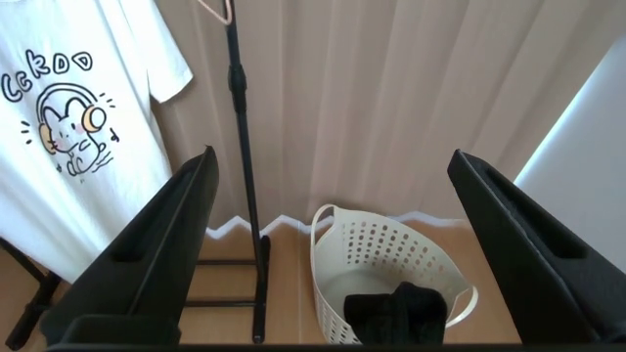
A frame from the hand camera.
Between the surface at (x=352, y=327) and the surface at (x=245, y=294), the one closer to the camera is the surface at (x=352, y=327).
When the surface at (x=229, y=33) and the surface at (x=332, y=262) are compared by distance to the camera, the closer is the surface at (x=229, y=33).
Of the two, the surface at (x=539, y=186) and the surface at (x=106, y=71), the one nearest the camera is the surface at (x=106, y=71).
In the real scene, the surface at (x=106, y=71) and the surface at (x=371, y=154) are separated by 78.7 cm, point to point.
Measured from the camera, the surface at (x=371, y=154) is 108.7 cm away.
